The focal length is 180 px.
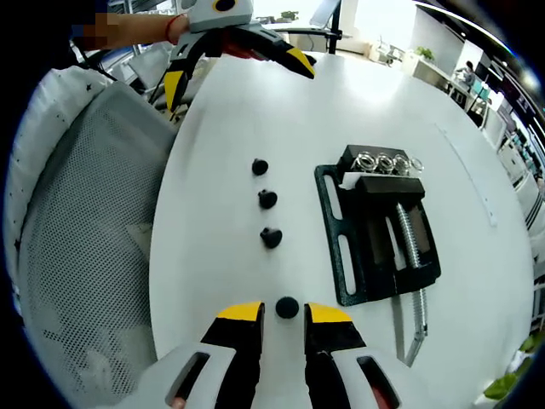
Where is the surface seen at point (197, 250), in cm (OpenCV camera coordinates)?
(-8.3, 3.2, 16.4)

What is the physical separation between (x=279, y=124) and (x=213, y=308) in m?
0.245

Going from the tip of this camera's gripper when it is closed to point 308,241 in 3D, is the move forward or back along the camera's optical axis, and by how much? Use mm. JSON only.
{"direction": "forward", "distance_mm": 43}

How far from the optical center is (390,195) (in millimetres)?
142

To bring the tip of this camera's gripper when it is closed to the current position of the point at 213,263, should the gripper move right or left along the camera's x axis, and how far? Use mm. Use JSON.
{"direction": "left", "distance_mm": 68}

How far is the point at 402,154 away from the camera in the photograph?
162 mm

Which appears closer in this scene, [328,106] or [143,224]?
[143,224]

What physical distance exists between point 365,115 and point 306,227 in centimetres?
24.7

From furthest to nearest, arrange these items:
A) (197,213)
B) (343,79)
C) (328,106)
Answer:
(343,79)
(328,106)
(197,213)

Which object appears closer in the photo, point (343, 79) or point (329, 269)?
point (329, 269)

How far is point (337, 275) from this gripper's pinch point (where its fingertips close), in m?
0.054

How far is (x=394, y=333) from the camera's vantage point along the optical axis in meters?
0.127

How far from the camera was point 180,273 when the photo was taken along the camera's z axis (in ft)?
0.502

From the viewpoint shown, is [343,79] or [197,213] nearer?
[197,213]

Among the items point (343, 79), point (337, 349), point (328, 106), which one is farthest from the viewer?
point (343, 79)

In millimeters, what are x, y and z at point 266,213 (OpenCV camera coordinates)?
(-15, -5, 180)

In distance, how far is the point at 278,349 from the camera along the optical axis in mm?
127

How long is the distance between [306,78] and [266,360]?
48.8 cm

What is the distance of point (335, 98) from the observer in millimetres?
280

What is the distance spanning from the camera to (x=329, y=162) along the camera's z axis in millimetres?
209

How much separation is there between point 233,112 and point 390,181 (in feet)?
0.831

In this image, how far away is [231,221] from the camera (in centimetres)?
17.6

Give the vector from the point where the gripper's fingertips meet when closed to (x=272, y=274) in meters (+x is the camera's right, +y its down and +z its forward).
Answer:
(-0.011, -0.011, 0.030)

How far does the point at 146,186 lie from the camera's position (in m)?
0.204

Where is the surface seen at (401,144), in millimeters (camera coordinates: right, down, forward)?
(201, -123, 234)

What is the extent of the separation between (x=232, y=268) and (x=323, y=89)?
367 millimetres

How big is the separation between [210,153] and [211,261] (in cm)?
14.0
